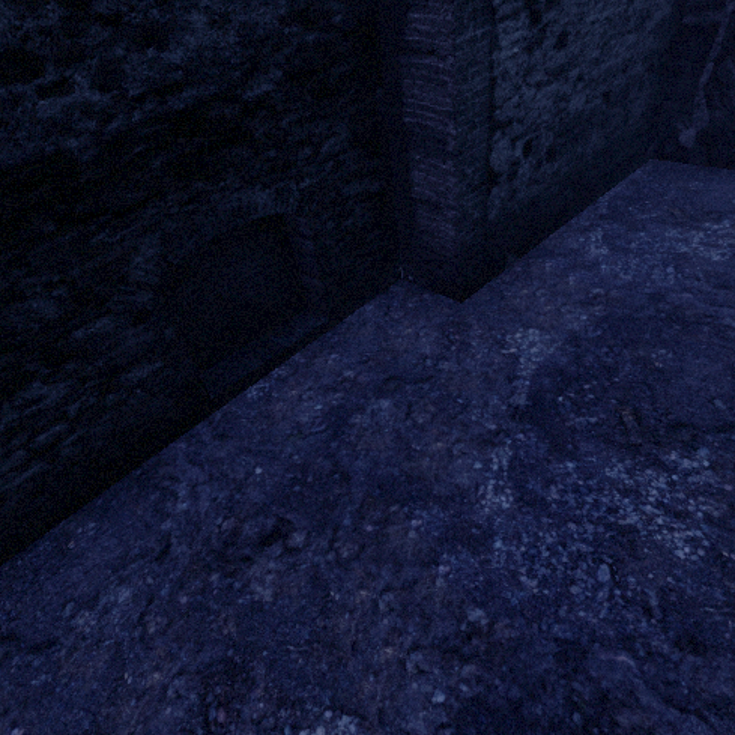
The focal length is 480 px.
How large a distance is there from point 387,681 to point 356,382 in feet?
7.49

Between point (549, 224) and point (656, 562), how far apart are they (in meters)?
3.83

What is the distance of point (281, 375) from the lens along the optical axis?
4.53 m

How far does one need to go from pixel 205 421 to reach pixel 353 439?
4.55 feet

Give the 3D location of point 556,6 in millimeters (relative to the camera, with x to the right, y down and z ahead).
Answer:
(1578, -3039, 4006)

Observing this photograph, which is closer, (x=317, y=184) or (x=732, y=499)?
(x=732, y=499)

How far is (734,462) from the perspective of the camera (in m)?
3.29

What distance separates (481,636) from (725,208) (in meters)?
5.47

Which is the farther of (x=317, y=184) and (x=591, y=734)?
(x=317, y=184)

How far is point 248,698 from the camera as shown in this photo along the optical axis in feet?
8.67

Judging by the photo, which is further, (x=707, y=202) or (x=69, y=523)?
(x=707, y=202)

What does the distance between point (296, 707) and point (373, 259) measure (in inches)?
149

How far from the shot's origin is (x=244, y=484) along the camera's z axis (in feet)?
12.0

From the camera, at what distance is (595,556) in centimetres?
296

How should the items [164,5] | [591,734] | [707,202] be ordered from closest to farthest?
[591,734] < [164,5] < [707,202]

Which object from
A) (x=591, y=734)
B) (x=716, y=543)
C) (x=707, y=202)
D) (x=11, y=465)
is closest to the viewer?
(x=591, y=734)

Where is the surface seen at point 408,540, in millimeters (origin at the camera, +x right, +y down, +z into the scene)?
(250, 1107, 3180)

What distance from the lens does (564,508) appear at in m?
3.20

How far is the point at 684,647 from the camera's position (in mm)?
2587

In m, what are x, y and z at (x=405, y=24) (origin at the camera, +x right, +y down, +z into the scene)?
(0.28, -2.64, 3.60)

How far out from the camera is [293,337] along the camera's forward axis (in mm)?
4698

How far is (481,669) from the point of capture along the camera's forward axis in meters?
2.62

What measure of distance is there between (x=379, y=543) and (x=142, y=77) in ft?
10.6
